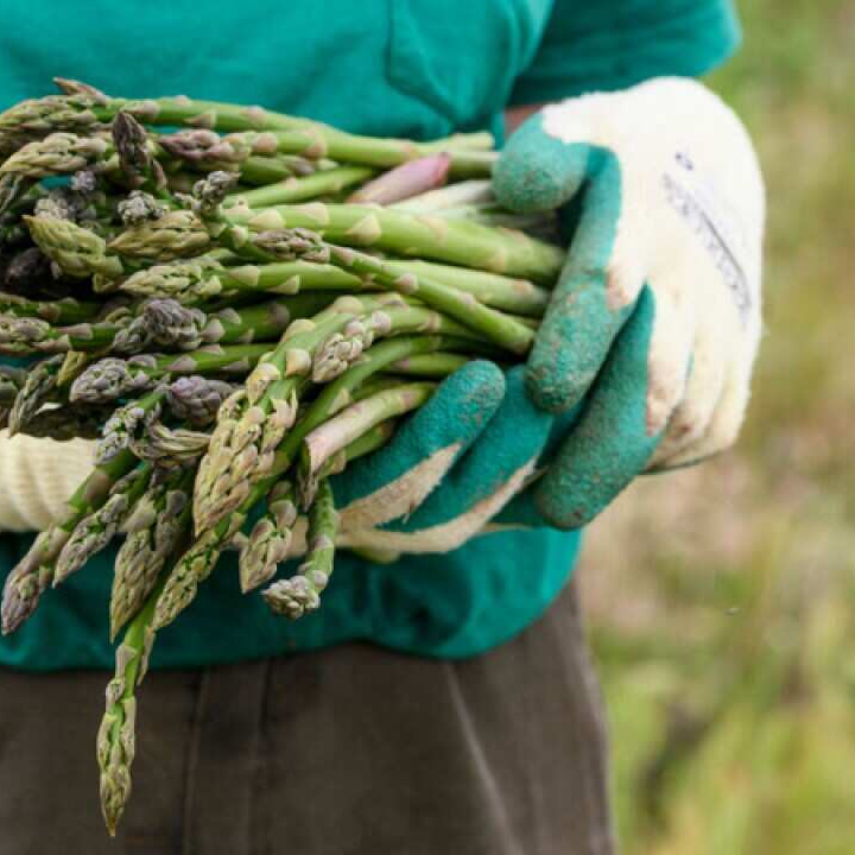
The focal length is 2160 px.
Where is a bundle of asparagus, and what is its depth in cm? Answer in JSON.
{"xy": [197, 328], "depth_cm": 62.7}
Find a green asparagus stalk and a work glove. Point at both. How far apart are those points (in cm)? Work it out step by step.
Green asparagus stalk: at (410, 236), depth ≈ 67.6 cm
Work glove: at (595, 330), depth ≈ 68.5 cm
Offset across the image ≈ 6.6 cm
Depth offset = 68.5 − 67.6 = 0.9 cm
Distance = √(offset across the image² + depth offset²) = √(6.6² + 0.9²) = 6.7 cm
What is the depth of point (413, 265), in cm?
67.1
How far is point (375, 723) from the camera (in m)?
0.728
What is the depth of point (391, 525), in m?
0.688
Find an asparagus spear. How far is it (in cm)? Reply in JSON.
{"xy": [312, 563], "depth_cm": 62.0}
